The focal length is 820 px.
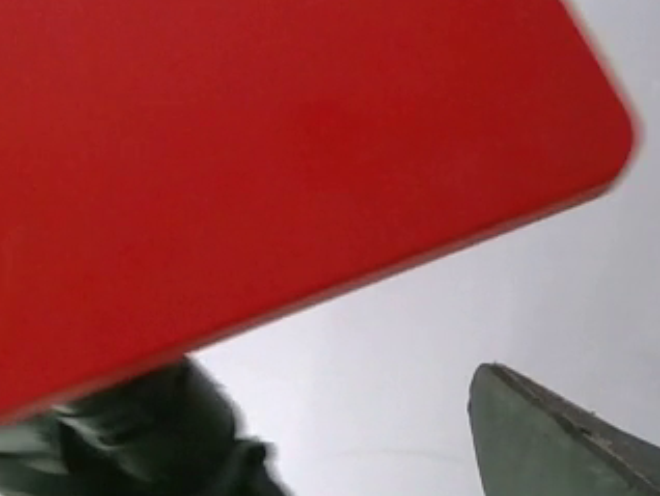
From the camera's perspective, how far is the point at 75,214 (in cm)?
19.5

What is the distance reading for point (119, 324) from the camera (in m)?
0.18

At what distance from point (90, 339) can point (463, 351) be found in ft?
2.00

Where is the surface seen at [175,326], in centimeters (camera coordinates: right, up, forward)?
(-3.5, -1.8, 18.1)

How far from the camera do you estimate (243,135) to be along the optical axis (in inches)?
7.59

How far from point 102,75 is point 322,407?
62.3cm

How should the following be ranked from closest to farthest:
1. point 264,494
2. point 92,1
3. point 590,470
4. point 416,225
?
point 590,470
point 416,225
point 92,1
point 264,494

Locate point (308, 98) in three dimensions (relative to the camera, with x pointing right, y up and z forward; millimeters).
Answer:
(-5, 35, 193)

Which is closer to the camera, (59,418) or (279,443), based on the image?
(59,418)

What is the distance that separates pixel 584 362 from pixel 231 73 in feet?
2.01

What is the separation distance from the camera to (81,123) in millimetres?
201

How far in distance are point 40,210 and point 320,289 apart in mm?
74

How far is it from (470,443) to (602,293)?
7.04 inches

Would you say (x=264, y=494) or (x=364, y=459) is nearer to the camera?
(x=264, y=494)

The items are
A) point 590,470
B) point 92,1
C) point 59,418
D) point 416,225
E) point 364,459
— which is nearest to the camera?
point 590,470

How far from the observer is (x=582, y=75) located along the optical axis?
18.5 centimetres

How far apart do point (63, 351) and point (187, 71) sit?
0.246 feet

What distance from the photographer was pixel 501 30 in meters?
0.19

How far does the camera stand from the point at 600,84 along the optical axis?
18.3cm

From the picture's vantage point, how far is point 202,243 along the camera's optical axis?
0.19 meters

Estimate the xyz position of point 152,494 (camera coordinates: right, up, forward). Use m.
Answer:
(-0.081, -0.113, 0.363)

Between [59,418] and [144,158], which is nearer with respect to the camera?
[144,158]

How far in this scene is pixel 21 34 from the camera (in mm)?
215
